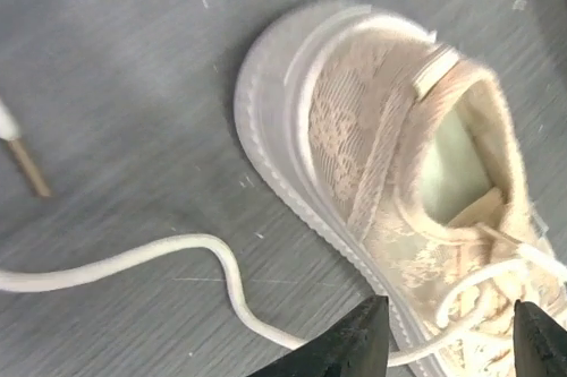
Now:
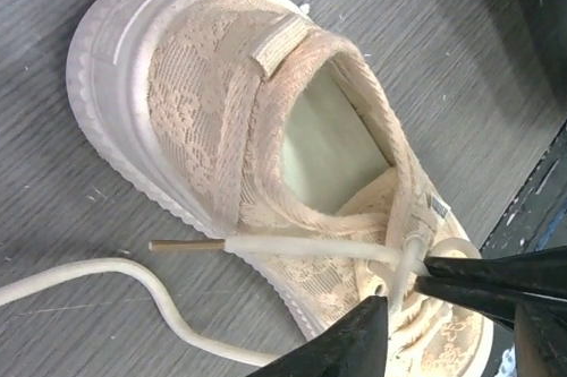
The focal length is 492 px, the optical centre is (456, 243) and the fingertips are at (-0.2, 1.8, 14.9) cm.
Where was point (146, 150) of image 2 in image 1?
[300, 159]
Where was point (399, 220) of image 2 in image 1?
[506, 235]
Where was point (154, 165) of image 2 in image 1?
[303, 172]
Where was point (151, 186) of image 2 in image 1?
[291, 192]
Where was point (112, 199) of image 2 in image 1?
[254, 203]
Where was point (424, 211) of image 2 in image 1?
[527, 230]
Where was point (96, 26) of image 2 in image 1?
[268, 53]
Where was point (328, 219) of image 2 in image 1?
[442, 230]
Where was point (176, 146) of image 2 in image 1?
[328, 157]
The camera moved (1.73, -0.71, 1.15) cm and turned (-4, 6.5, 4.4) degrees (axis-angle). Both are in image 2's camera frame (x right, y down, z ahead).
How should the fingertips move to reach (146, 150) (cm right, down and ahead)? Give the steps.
Same point in image 1: (300, 159)
Lens distortion: small
Corrected for the turn = (300, 159) rotated by (4, -6.5, -4.4) degrees = (225, 134)
Disparity in x = 225 - 146 = 79 px
Pixels from centre = 225 - 456 = -231 px
Depth = (focal length * move right - pixels from centre * move ahead) / disparity = (492 * 1.73 - (-231) * 1.15) / 79 = (851.16 - (-265.65)) / 79 = 1116.81 / 79 = 14.1 cm
Right of the camera: about -9.0 cm
Down from the camera: about -2.7 cm
Offset = (right, down, depth) - fingertips = (-9.0, -2.7, 14.1) - (-0.2, 1.8, 14.9) = (-8.8, -4.5, -0.8) cm
Between the fingers? no
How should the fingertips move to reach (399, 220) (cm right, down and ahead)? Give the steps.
Same point in image 1: (506, 235)
Lens distortion: small
Corrected for the turn = (506, 235) rotated by (4, -6.5, -4.4) degrees = (448, 199)
Disparity in x = 448 - 399 = 49 px
Pixels from centre = 448 - 456 = -8 px
Depth = (focal length * move right - pixels from centre * move ahead) / disparity = (492 * 1.73 - (-8) * 1.15) / 49 = (851.16 - (-9.2)) / 49 = 860.36 / 49 = 17.6 cm
Right of the camera = (x - centre x) * depth / focal length = (399 - 456) * 17.6 / 492 = -2.0 cm
Down from the camera = (y - centre y) * depth / focal length = (220 - 243) * 17.6 / 492 = -0.8 cm
Offset = (right, down, depth) - fingertips = (-2.0, -0.8, 17.6) - (-0.2, 1.8, 14.9) = (-1.8, -2.6, 2.7) cm
Between the fingers? no
